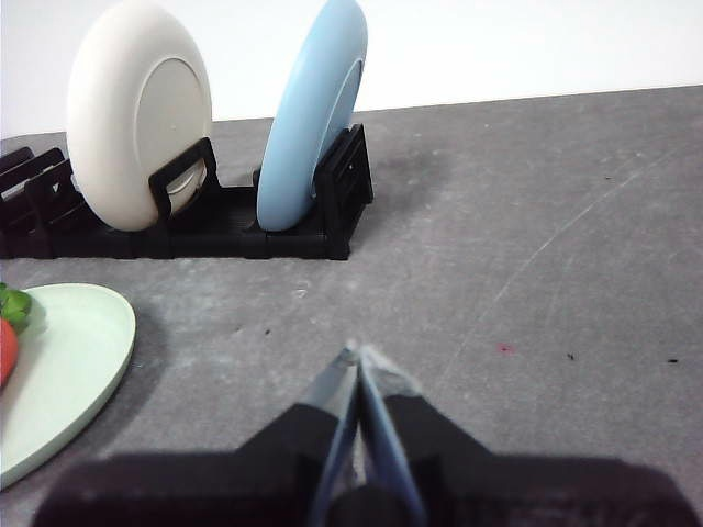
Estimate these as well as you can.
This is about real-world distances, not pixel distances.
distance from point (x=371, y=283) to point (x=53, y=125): 82.2 centimetres.
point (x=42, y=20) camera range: 81.0 centimetres.
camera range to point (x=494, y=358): 30.4 centimetres.
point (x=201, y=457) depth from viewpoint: 5.7 centimetres.
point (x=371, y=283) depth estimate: 39.1 centimetres.
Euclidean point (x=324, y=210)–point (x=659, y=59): 54.2 centimetres.
